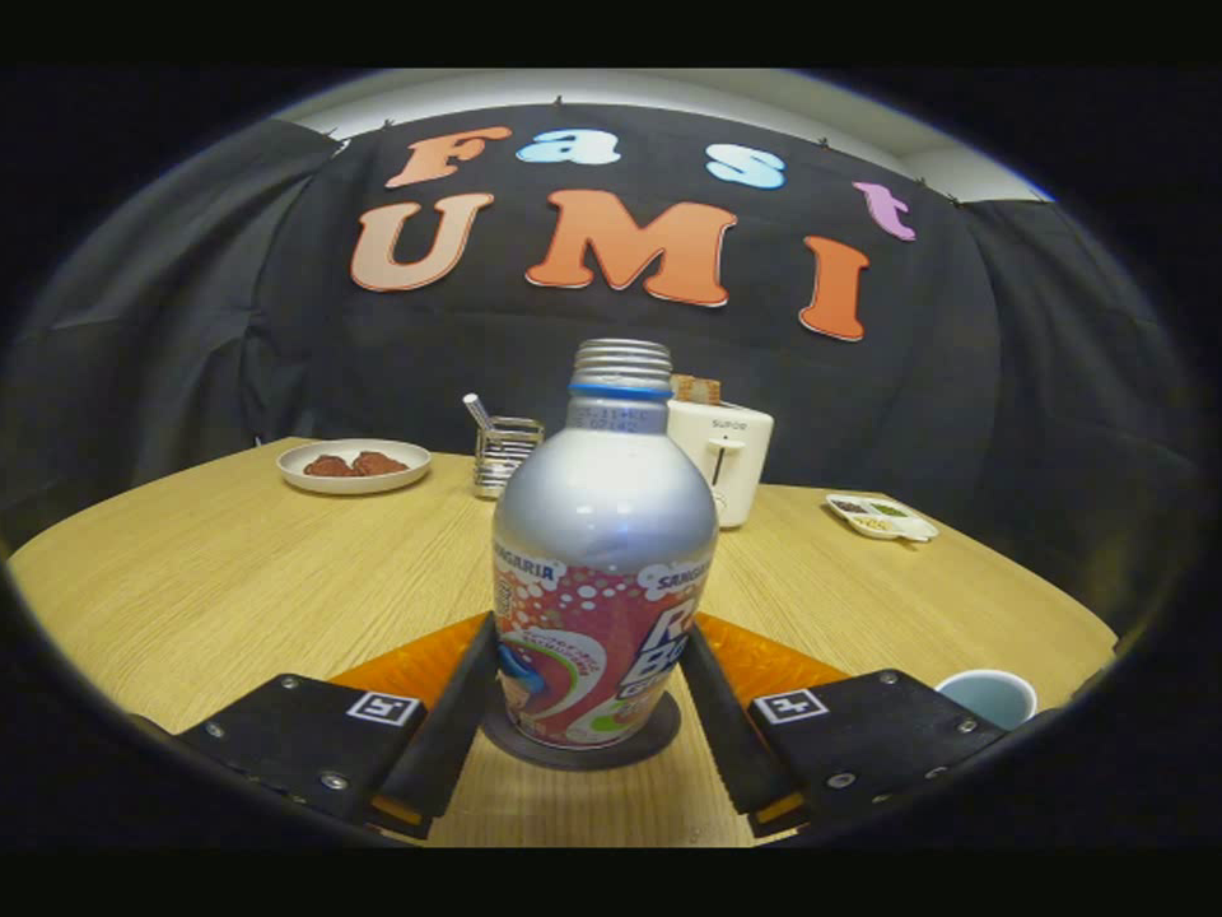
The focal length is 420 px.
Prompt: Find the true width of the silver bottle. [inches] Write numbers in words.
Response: two inches

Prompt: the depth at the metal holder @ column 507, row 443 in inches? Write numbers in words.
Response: eighteen inches

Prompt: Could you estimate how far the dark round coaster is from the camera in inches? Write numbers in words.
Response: five inches

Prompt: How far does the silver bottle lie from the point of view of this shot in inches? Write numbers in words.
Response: four inches

